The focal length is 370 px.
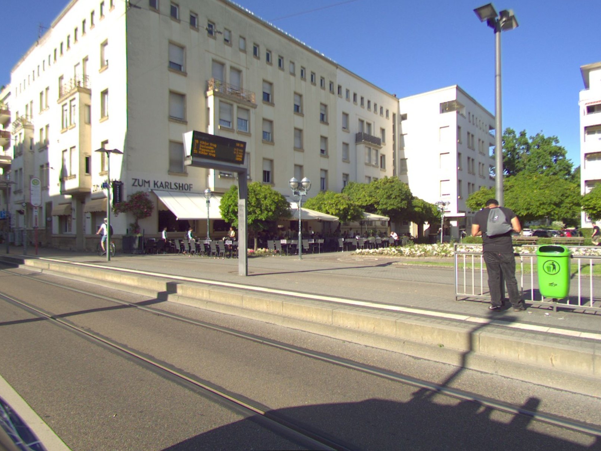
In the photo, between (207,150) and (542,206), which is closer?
(207,150)

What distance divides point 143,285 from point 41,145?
110 feet

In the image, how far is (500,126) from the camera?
5900 millimetres

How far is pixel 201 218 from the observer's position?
75.6ft

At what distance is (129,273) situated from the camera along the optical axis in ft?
34.7

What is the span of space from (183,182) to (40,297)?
1775 cm

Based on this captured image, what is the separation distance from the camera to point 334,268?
1366cm

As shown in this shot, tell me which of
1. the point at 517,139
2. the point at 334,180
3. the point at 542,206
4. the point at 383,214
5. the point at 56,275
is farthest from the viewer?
the point at 517,139

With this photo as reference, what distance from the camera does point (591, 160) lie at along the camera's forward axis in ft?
131

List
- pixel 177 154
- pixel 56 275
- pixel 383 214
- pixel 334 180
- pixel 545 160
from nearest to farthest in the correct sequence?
pixel 56 275
pixel 177 154
pixel 383 214
pixel 334 180
pixel 545 160

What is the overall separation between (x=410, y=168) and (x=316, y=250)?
2720 centimetres

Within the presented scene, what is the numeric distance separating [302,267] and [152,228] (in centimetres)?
1404

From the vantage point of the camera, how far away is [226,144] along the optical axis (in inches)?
371

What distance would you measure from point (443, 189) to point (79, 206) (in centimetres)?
3914

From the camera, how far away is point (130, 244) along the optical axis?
21.5 meters

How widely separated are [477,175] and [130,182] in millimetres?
45395

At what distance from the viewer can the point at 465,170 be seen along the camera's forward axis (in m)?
48.1

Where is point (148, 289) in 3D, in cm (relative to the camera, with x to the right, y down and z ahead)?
(-359, 147, 883)

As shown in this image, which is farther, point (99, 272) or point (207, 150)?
point (99, 272)

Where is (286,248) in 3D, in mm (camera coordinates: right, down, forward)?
(-808, 1300, 21411)

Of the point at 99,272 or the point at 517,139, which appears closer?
the point at 99,272

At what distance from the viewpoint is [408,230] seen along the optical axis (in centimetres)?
4923

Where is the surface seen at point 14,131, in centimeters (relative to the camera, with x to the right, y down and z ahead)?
(-3107, -992, 4063)
